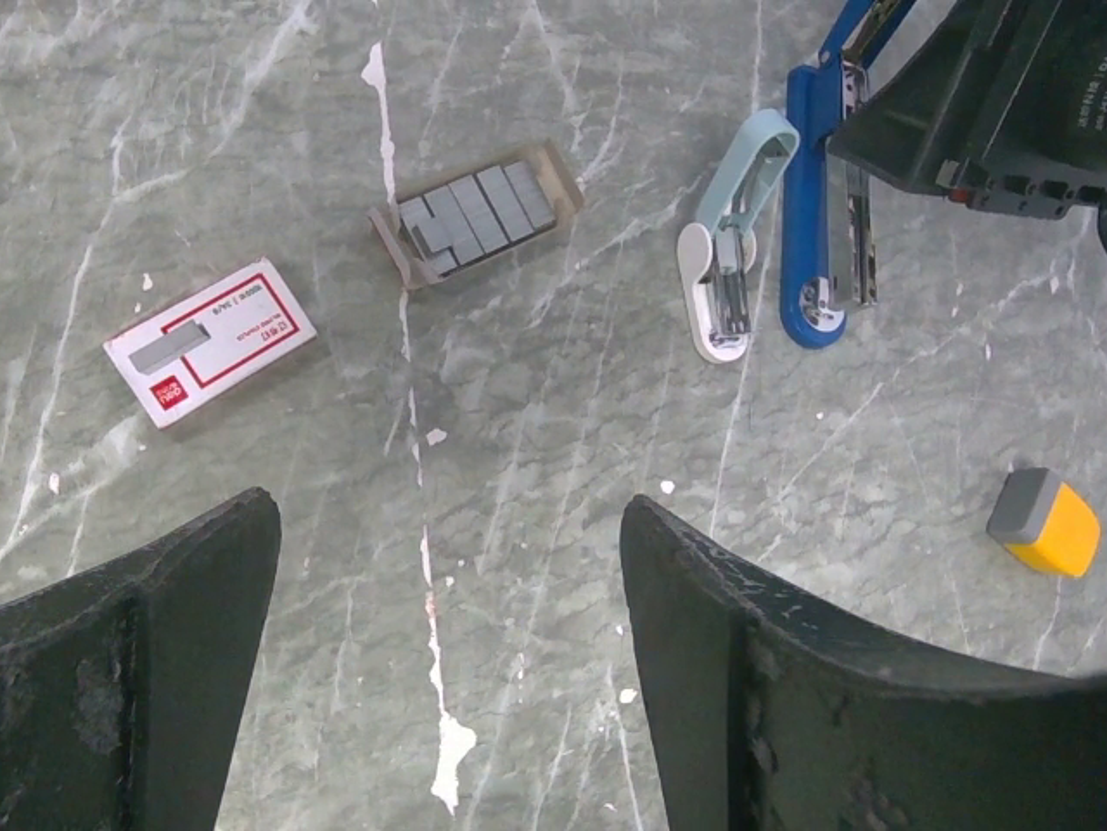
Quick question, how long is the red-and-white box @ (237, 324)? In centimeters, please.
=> 6.8
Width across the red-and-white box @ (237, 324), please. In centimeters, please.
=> 3.6
